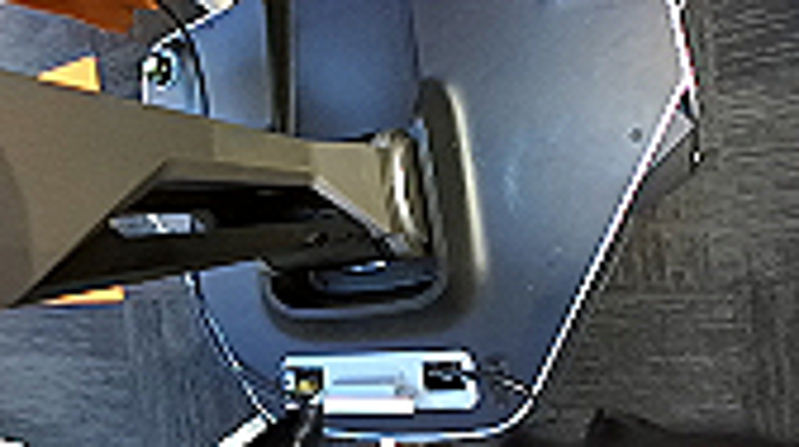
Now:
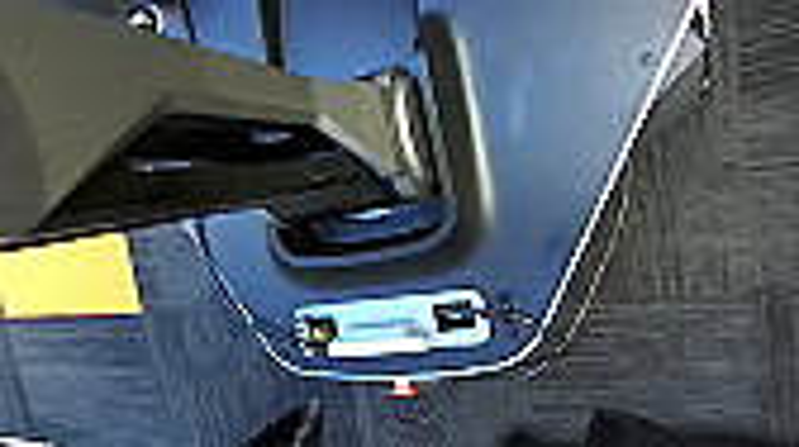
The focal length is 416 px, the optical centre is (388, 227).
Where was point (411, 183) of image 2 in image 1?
[406, 244]
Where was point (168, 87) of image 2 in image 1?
[166, 159]
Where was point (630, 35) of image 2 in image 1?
[621, 111]
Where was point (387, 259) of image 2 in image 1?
[378, 314]
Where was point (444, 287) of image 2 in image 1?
[435, 347]
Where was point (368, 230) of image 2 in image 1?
[361, 282]
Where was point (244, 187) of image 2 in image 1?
[235, 251]
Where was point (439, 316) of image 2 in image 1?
[430, 376]
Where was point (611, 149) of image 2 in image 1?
[601, 221]
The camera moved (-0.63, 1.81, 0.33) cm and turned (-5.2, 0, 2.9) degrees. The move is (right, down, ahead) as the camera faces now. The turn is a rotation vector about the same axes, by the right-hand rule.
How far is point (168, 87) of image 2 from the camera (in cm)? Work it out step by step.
In image 1: (166, 159)
Lens distortion: small
Without the rotation = (166, 159) rotated by (5.2, 0, -2.9) degrees = (158, 131)
Shift in y = 131 - 87 = 44 px
Pixels from centre = 131 - 227 = -96 px
Depth = (focal length * move down - pixels from centre * move ahead) / shift = (416 * 1.81 - (-96) * 0.33) / 44 = (752.96 - (-31.68)) / 44 = 784.64 / 44 = 17.8 cm
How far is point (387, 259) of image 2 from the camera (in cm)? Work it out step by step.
In image 1: (378, 314)
Lens distortion: small
Without the rotation = (378, 314) rotated by (5.2, 0, -2.9) degrees = (382, 276)
Shift in y = 276 - 259 = 17 px
Pixels from centre = 276 - 227 = 49 px
Depth = (focal length * move down - pixels from centre * move ahead) / shift = (416 * 1.81 - 49 * 0.33) / 17 = (752.96 - 16.17) / 17 = 736.79 / 17 = 43.3 cm
